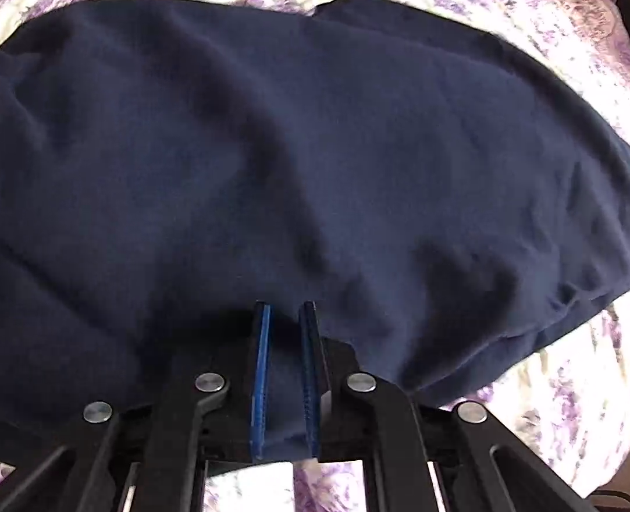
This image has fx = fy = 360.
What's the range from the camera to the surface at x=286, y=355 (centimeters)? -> ~12.3 centimeters.
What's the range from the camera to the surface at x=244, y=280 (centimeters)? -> ~12.6 centimeters.
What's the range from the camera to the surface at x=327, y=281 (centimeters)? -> ~13.8 centimeters.
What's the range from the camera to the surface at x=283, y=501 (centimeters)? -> ~11.4 centimeters.
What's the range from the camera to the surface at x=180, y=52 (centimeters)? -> ~11.3 centimeters.
